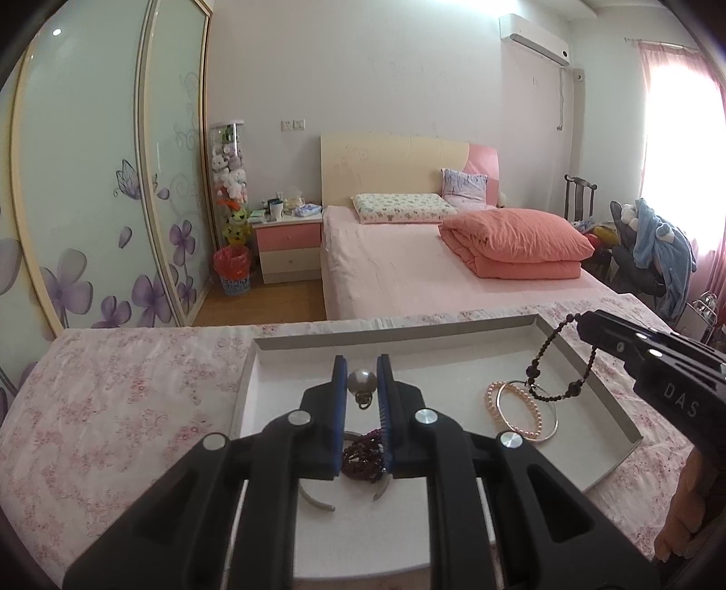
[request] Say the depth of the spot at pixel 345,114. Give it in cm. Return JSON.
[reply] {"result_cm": 174.0}
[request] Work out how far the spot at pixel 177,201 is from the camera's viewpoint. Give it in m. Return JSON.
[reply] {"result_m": 1.336}
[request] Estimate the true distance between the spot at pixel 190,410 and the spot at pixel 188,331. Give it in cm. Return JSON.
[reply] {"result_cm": 13.2}
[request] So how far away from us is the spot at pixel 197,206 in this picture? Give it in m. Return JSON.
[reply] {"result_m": 1.623}
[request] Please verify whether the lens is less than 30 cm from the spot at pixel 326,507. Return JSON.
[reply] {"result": true}
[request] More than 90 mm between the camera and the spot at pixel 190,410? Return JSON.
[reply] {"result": true}
